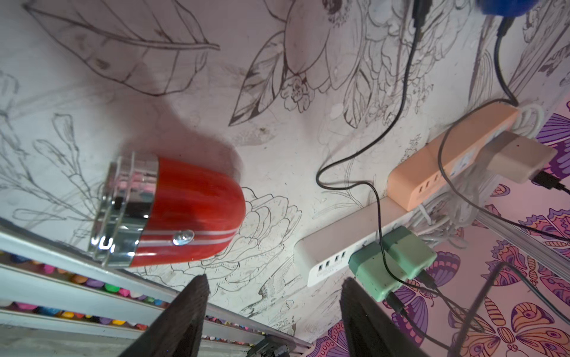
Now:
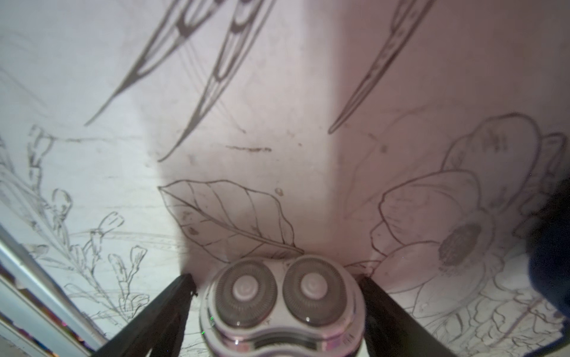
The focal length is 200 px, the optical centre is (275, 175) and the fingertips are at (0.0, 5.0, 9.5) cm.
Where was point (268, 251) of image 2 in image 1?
[188, 60]
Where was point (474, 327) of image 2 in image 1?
[376, 80]
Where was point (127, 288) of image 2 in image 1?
[83, 182]
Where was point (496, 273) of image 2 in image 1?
[368, 7]
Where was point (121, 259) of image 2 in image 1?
[51, 143]
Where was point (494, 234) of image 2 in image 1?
out of view
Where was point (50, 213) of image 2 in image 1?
out of view
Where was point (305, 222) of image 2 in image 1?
[201, 3]
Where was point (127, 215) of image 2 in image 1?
[15, 69]
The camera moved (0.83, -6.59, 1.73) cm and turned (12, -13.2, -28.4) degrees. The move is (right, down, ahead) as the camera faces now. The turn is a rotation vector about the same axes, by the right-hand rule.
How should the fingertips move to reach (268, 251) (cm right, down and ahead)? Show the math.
Match in image 1: (188, 60)
Lens distortion: small
Without the rotation = (188, 60) rotated by (-12, 13.2, 28.4) degrees = (288, 100)
Shift in y = 100 - 251 = -151 px
Pixels from centre = 100 - 175 = -75 px
Depth = (focal length × move down - pixels from centre × move ahead) / shift = (200 × (-6.59) - (-75) × 1.73) / (-151) = (-1318 - (-129.75)) / (-151) = -1188.25 / (-151) = 7.9 cm
Right of the camera ≈ -0.3 cm
Down from the camera ≈ 2.8 cm
From the fingertips = (right, down, depth) - fingertips = (-0.3, 2.8, 7.9) - (0.0, 5.0, 9.5) = (-0.3, -2.2, -1.6) cm
Between the fingers? no
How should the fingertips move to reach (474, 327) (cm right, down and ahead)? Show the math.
Match in image 1: (376, 80)
Lens distortion: small, but non-square pixels can throw off triangulation
Depth ≈ 11.1 cm
Right of the camera ≈ 11.1 cm
Down from the camera ≈ 7.9 cm
From the fingertips = (right, down, depth) - fingertips = (11.1, 7.9, 11.1) - (0.0, 5.0, 9.5) = (11.1, 2.9, 1.6) cm
Between the fingers? no
